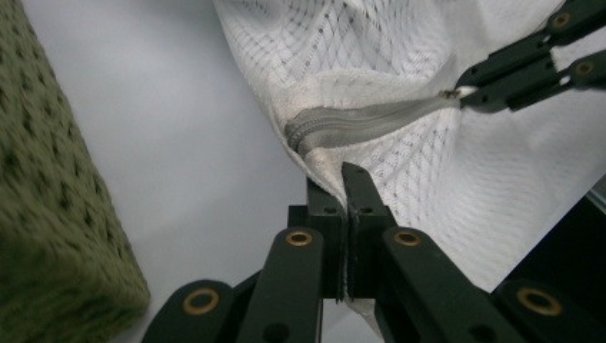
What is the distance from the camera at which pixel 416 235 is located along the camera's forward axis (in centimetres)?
6.8

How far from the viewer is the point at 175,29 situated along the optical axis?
21.5cm

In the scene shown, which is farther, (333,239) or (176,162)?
(176,162)

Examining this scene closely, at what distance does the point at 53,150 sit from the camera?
10.8 centimetres

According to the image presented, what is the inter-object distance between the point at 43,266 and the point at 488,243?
0.175 meters

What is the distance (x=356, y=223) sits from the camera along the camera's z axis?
7.1 cm

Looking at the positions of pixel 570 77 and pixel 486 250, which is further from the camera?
pixel 486 250

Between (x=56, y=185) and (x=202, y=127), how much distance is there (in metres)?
0.092

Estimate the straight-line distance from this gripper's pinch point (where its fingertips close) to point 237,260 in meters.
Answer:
0.059

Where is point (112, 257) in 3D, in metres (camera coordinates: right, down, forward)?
(-0.063, 0.029, 0.102)

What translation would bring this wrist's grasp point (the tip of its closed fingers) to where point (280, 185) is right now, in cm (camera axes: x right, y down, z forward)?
(-2.2, 0.0, 5.1)

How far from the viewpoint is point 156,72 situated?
192mm

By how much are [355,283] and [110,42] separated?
21.6cm

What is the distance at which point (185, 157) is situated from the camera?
16.4cm

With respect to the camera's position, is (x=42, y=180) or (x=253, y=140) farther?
(x=253, y=140)

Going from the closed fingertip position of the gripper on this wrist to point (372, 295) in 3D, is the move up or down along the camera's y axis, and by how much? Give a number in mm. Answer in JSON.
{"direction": "down", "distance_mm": 22}

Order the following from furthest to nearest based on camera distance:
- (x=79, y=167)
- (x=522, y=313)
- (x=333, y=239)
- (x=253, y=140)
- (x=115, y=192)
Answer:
(x=253, y=140)
(x=115, y=192)
(x=79, y=167)
(x=333, y=239)
(x=522, y=313)

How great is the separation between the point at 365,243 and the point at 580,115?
23.4 centimetres

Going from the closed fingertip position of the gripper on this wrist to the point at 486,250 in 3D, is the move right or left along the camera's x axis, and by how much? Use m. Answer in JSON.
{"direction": "right", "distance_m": 0.082}

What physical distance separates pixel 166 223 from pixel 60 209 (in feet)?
0.191

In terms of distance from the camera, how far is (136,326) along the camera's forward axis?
122 millimetres

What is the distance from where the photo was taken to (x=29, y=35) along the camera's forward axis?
16.9 cm

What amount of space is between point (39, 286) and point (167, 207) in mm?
82

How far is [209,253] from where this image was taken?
0.141 m

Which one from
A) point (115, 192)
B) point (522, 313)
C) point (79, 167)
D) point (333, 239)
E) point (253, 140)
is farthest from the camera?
point (253, 140)

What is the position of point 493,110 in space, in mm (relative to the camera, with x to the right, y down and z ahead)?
(93, -30, 150)

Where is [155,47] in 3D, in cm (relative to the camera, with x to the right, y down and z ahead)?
(-9.7, -8.1, 20.2)
